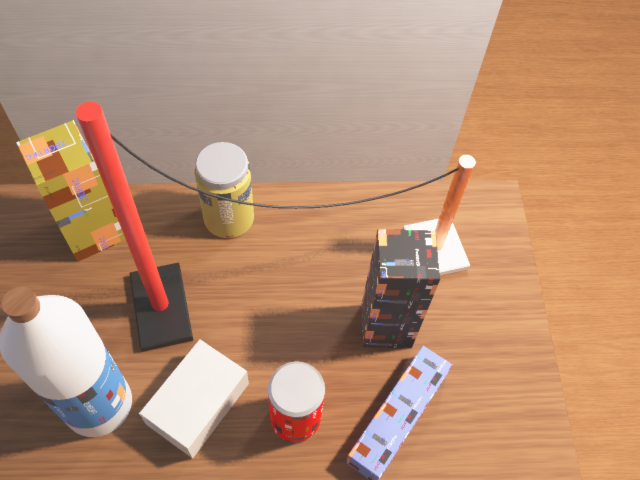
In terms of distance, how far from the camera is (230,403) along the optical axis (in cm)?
90.7

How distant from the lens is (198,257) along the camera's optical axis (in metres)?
1.03

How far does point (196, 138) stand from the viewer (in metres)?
1.52

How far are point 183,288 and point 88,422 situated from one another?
0.23 m

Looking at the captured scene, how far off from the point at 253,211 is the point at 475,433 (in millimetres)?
440

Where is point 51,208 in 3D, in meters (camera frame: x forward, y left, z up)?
(0.897, 0.341, 0.040)

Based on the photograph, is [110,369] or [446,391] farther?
[446,391]

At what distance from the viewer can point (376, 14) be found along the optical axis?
1.24 m

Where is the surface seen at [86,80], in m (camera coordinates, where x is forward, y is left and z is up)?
(1.355, 0.448, 0.306)

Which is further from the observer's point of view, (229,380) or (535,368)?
(535,368)

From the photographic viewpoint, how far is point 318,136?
5.020 ft

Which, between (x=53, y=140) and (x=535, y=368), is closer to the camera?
(x=53, y=140)

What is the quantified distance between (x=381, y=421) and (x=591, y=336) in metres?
1.07

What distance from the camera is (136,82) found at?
1.36 metres

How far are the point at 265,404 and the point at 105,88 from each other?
0.77 m

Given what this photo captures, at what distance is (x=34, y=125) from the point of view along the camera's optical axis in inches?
57.63

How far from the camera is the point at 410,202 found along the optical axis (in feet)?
3.59
